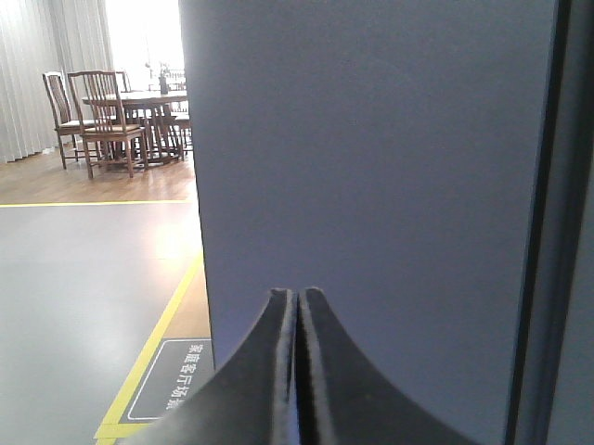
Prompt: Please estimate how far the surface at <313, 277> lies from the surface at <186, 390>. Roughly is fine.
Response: approx. 1.18 m

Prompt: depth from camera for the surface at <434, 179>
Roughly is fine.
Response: approx. 0.50 m

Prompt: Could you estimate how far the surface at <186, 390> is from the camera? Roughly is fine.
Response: approx. 1.51 m

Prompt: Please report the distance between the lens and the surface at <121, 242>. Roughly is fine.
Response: approx. 2.81 m

